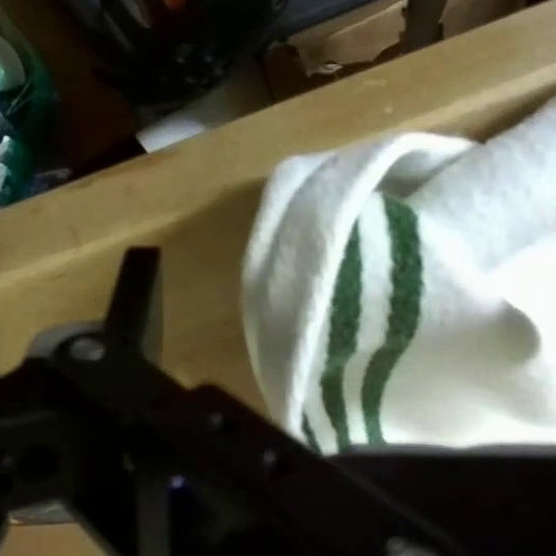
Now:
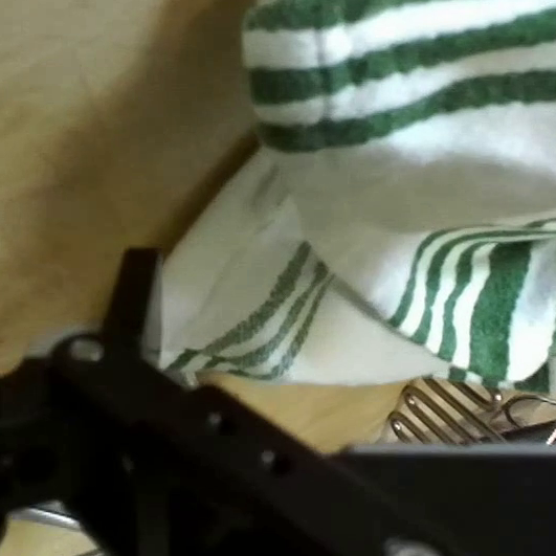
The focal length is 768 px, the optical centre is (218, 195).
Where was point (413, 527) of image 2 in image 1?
on the gripper
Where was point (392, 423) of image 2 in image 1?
out of view
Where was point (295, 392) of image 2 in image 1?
out of view
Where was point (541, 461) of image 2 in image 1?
on the gripper
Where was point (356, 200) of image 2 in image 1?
out of view
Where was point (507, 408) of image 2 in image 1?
out of view
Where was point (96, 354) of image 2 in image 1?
on the gripper
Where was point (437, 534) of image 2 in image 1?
on the gripper
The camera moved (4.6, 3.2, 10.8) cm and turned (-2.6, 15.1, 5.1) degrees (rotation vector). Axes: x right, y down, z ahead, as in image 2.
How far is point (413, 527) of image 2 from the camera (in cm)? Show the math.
Match in image 1: it moves with the camera, so can't triangulate
Depth by eye ≈ 7.3 cm
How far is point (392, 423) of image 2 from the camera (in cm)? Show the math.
Match in image 1: out of view, so can't triangulate
Depth by eye ≈ 35.9 cm
